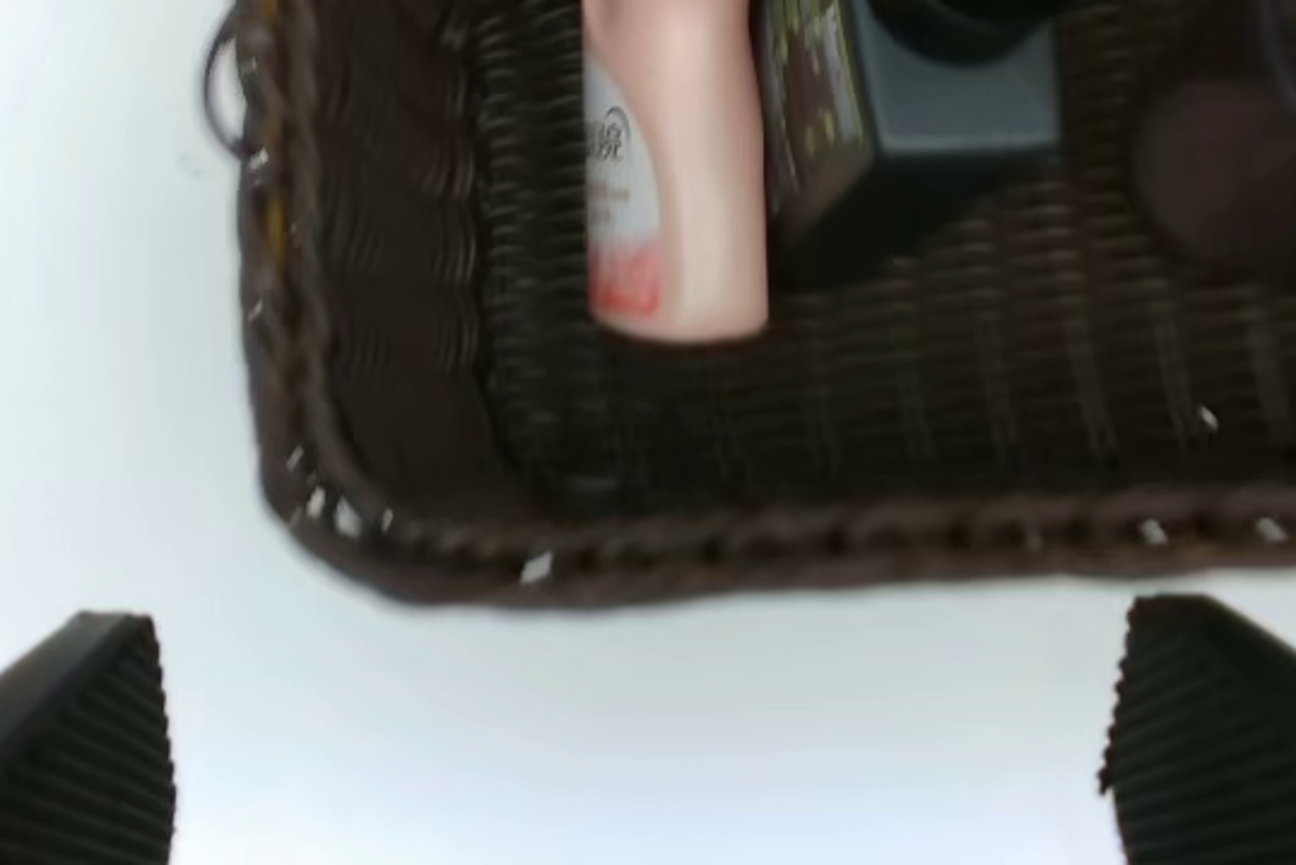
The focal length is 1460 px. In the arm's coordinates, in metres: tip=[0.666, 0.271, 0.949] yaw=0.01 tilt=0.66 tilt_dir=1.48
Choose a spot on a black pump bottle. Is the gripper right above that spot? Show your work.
Black pump bottle: pixel (923, 1)
Spot straight below the gripper: (538, 669)
Error right in the picture ≈ 0.054 m
Error up in the picture ≈ 0.099 m
Picture right, in the arm's axes = (cos(yaw), sin(yaw)) = (cos(0.01), sin(0.01)) = (1.000, 0.010)
Picture up, in the arm's axes = (-sin(yaw), cos(yaw)) = (-0.010, 1.000)
Move = error right * picture right + error up * picture up = 0.054 * (1.000, 0.010) + 0.099 * (-0.010, 1.000) = (0.053, 0.100) m
New position = tip + move = (0.666, 0.271) + (0.053, 0.100) = (0.719, 0.371) m
Distance to move = sqrt(0.053^2 + 0.100^2) = 0.113 m
Lined up (within 0.02 m)? 0.113 >= 0.02, so no
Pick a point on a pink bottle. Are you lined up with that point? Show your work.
Pink bottle: pixel (668, 71)
Spot straight below the gripper: (538, 669)
Error right in the picture ≈ 0.021 m
Error up in the picture ≈ 0.110 m
Picture right, in the arm's axes = (cos(yaw), sin(yaw)) = (cos(0.01), sin(0.01)) = (1.000, 0.010)
Picture up, in the arm's axes = (-sin(yaw), cos(yaw)) = (-0.010, 1.000)
Move = error right * picture right + error up * picture up = 0.021 * (1.000, 0.010) + 0.110 * (-0.010, 1.000) = (0.020, 0.110) m
New position = tip + move = (0.666, 0.271) + (0.020, 0.110) = (0.686, 0.381) m
Distance to move = sqrt(0.020^2 + 0.110^2) = 0.112 m
Lined up (within 0.02 m)? 0.112 >= 0.02, so no
